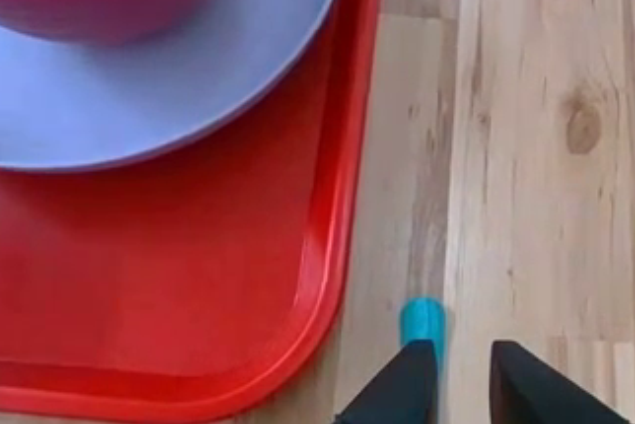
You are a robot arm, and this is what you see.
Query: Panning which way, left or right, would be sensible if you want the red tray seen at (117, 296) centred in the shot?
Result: left
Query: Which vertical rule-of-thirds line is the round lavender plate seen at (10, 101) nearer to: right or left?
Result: left
